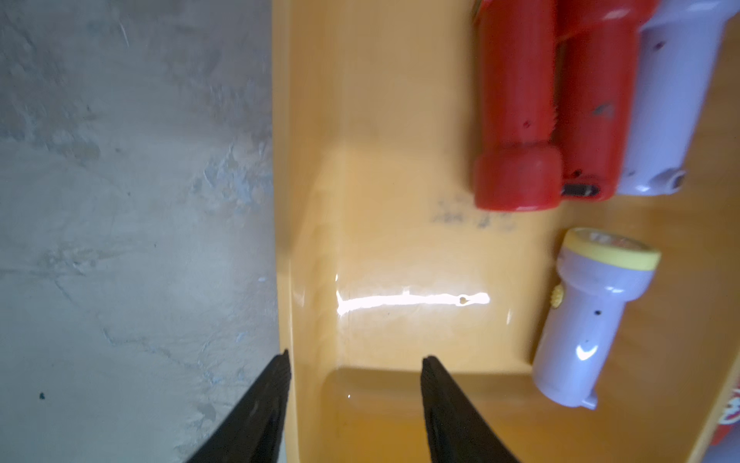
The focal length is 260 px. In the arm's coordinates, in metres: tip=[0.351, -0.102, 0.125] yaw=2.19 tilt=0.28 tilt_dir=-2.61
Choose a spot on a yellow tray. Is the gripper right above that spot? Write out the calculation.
Yellow tray: at (409, 275)
Spot straight below the gripper: (356, 270)
Gap right in the image ≈ 0.040 m
Gap up in the image ≈ -0.004 m
Image right, in the arm's axes = (cos(yaw), sin(yaw)) = (cos(2.19), sin(2.19)) = (-0.580, 0.814)
Image up, in the arm's axes = (-sin(yaw), cos(yaw)) = (-0.814, -0.580)
Move = gap right · image right + gap up · image up = 0.040 · (-0.580, 0.814) + (-0.004) · (-0.814, -0.580) = (-0.020, 0.035) m
Target = tip + move = (0.351, -0.102) + (-0.020, 0.035) = (0.331, -0.067) m
Length of the move = √((-0.020)² + 0.035²) = 0.040 m
Lined up (within 0.02 m)? 0.040 ≥ 0.02, so no
